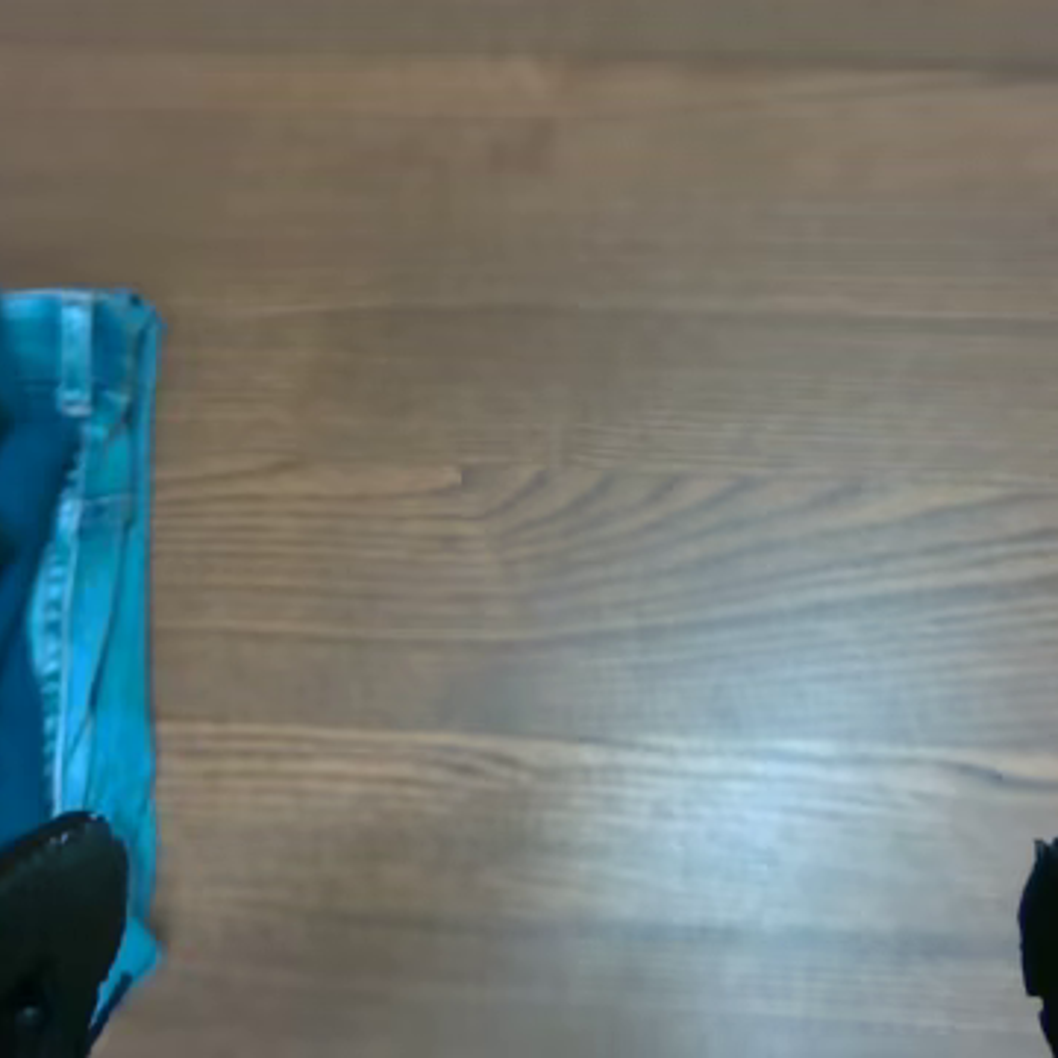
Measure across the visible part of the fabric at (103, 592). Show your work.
Actual size ≈ 27.5 cm
Edges: (80, 291), (133, 982)
Apparent size = √((133 − 80)² + (982 − 291)²) = 693 px
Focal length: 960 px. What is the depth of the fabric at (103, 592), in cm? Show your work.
Distance = focal length × actual size ÷ apparent size = 960 × 27.5 ÷ 693 = 38.1 cm
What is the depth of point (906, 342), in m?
0.467
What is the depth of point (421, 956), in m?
0.371
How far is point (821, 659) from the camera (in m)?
0.413
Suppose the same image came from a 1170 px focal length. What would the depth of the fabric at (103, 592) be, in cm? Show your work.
Distance = focal length × actual size ÷ apparent size = 1170 × 27.5 ÷ 693 = 46.4 cm
